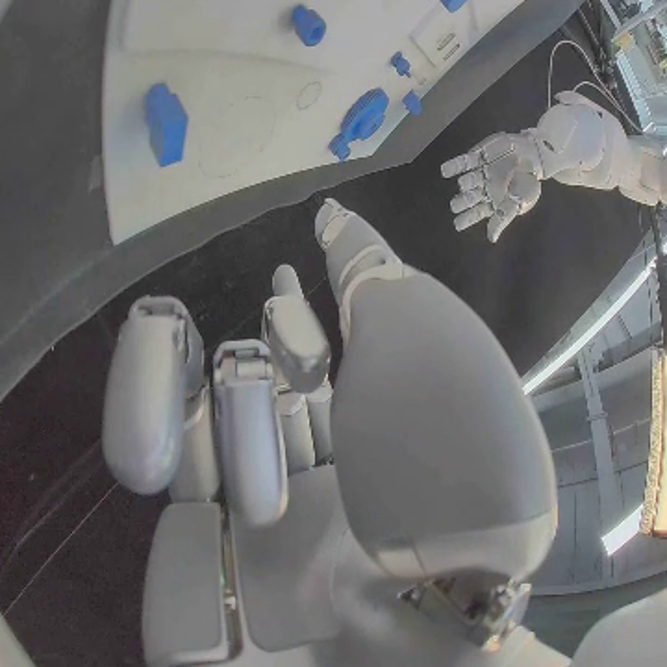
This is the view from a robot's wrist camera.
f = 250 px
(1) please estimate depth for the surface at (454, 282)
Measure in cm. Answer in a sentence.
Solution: From the viewpoint of this photo, the surface at (454, 282) is 103.6 cm away.
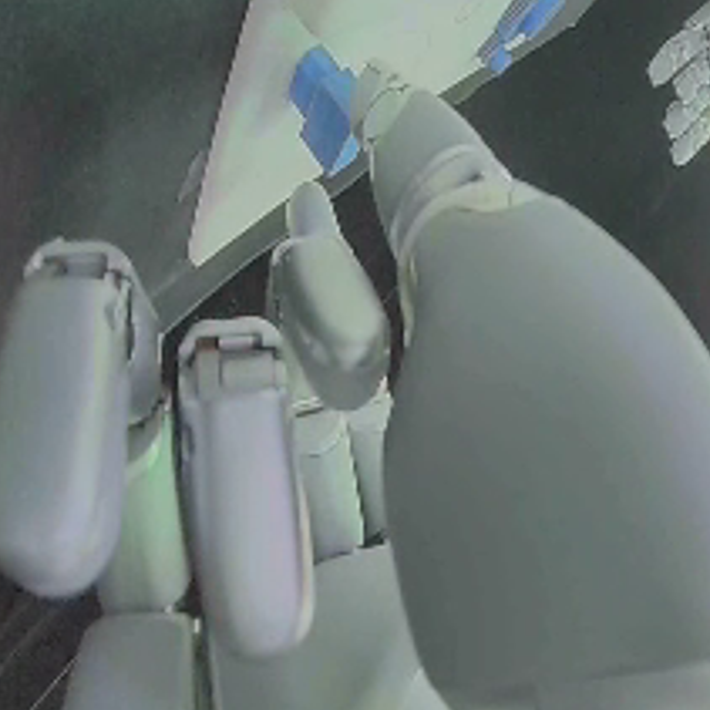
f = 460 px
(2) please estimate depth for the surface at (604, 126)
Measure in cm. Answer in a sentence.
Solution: From the viewpoint of this photo, the surface at (604, 126) is 92.1 cm away.
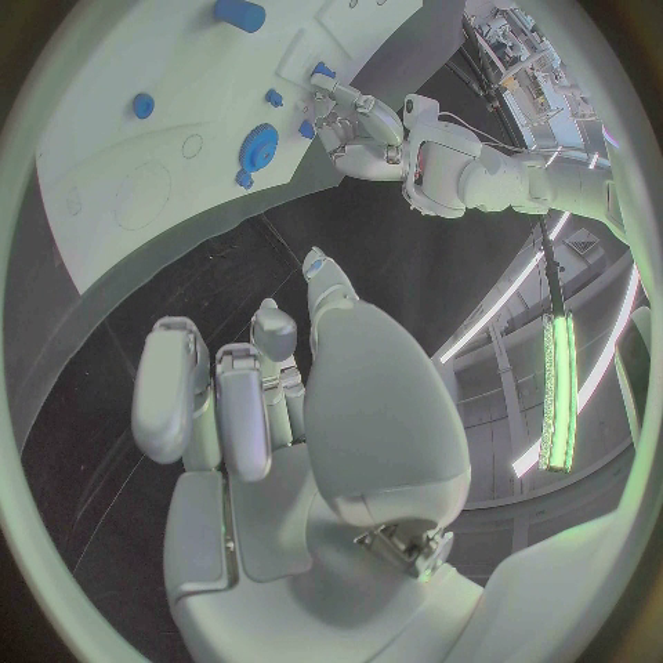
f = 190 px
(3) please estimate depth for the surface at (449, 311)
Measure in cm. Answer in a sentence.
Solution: From the viewpoint of this photo, the surface at (449, 311) is 107.2 cm away.
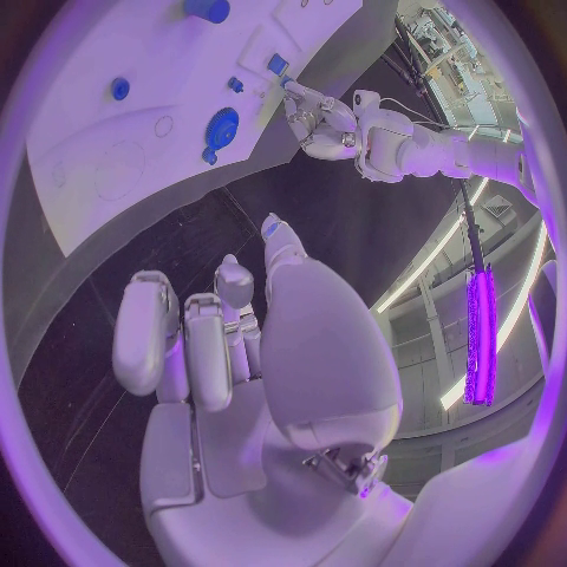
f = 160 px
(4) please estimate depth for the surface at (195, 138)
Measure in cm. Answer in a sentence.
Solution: From the viewpoint of this photo, the surface at (195, 138) is 17.4 cm away.
